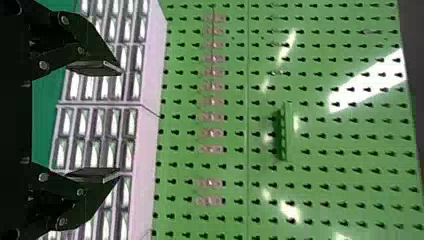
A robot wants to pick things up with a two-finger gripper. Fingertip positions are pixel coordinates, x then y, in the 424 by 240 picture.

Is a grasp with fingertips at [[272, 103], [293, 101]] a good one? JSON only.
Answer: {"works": false, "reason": "off_balance"}

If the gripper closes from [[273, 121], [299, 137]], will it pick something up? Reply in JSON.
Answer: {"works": true}

